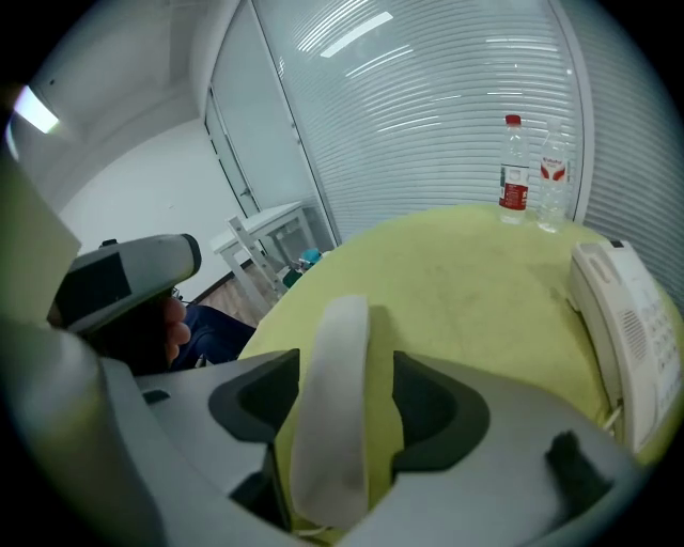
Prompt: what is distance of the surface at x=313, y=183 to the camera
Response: Along the camera's viewing axis, the surface at x=313, y=183 is 85.1cm out.

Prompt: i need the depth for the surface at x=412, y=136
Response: The surface at x=412, y=136 lies at roughly 42.9cm from the camera.

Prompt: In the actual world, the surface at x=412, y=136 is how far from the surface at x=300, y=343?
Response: distance from the surface at x=412, y=136 to the surface at x=300, y=343 is roughly 66.9cm

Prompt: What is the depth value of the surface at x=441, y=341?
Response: The image puts the surface at x=441, y=341 at a depth of 14.3cm.

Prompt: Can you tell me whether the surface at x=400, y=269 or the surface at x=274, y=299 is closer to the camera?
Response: Of the surface at x=400, y=269 and the surface at x=274, y=299, the one in front from the camera's view is the surface at x=400, y=269.

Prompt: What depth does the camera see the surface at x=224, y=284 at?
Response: The image puts the surface at x=224, y=284 at a depth of 238.1cm.

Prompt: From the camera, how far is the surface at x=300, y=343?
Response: The surface at x=300, y=343 lies at roughly 19.3cm from the camera.

